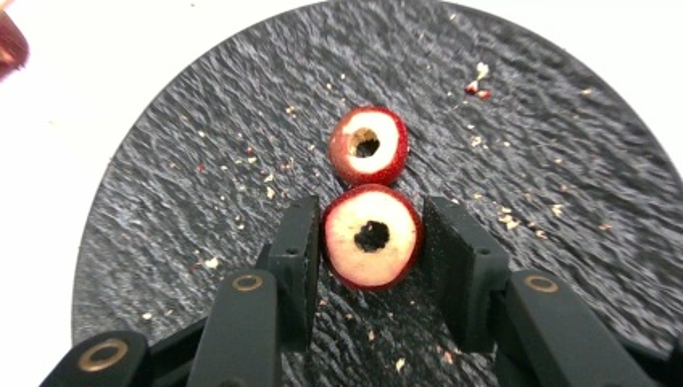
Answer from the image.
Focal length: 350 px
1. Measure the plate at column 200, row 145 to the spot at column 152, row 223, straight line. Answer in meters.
Around 0.036 m, point to point.
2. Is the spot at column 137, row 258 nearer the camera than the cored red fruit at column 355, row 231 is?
no
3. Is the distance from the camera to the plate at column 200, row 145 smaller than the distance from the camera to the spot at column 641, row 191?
no
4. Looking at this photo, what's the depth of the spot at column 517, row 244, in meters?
0.121 m, roughly.
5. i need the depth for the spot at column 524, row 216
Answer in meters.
That's 0.122 m.
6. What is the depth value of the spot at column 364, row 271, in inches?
Somewhere near 3.7 in.
